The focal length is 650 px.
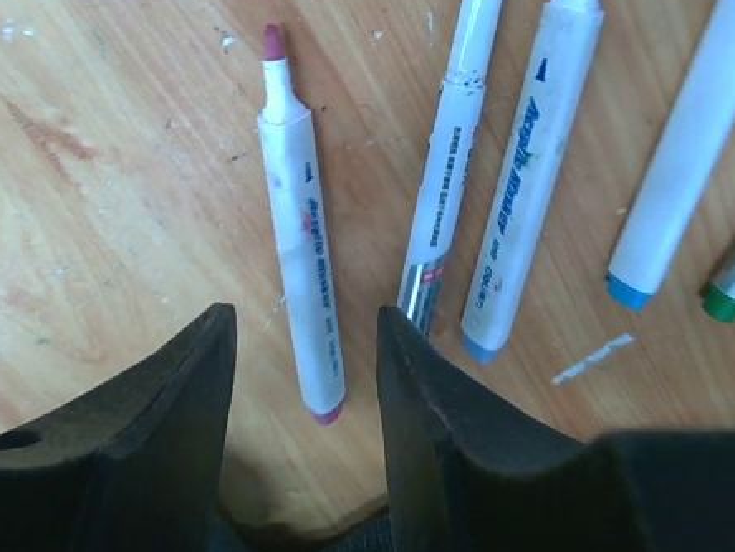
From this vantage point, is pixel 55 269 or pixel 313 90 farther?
pixel 55 269

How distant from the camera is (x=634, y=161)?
158 mm

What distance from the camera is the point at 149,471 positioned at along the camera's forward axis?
77mm

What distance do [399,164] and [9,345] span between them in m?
0.129

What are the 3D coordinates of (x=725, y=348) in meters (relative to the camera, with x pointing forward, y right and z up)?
(0.189, 0.102, -0.020)

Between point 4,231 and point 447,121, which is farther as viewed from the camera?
point 4,231

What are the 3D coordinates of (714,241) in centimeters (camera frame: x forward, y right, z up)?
(17.0, 8.9, 0.9)

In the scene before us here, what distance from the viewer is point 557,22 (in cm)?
13.4

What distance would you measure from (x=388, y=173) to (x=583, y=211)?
0.051 metres

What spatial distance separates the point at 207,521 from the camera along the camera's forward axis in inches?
4.49

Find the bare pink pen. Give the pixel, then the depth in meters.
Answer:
(302, 257), 0.161 meters

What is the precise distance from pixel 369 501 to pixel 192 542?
0.428ft

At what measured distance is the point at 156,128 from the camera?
0.502 ft

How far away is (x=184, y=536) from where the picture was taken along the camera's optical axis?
9.6 centimetres

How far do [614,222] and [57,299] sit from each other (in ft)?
0.505

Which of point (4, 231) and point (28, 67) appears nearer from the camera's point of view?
point (28, 67)

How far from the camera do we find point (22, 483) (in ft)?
0.150

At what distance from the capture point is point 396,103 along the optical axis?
0.150m
